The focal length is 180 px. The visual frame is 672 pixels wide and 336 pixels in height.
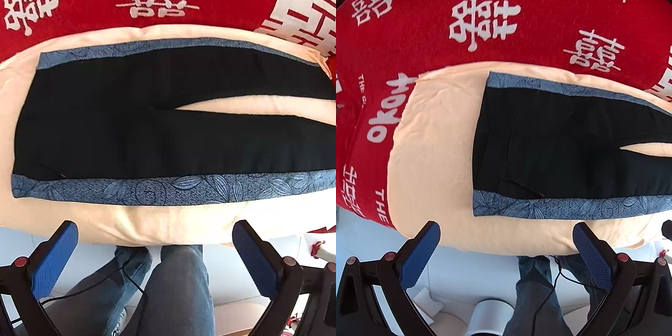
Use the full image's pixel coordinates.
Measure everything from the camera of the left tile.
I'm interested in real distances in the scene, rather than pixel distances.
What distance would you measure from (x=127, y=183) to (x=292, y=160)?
0.937ft

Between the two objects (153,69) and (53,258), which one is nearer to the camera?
(53,258)

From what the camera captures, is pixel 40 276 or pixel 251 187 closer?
pixel 40 276

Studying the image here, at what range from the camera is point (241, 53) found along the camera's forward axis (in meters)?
0.323

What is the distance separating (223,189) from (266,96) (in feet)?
0.678

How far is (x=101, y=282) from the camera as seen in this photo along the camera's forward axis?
1.150 feet

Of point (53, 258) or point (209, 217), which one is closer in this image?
point (53, 258)

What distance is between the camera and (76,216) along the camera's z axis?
0.963ft

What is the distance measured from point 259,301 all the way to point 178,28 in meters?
1.279

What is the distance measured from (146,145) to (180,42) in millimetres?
250

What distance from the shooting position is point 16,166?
25.6 cm

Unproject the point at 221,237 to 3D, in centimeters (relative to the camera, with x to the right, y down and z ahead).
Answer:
(9.8, 12.6, 30.6)

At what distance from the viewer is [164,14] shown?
1.032ft

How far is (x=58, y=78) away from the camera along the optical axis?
30.4 centimetres

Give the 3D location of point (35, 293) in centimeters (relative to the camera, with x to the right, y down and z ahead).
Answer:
(-6.0, 5.9, 5.3)

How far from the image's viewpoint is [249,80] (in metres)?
0.306

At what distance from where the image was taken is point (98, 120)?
0.953ft
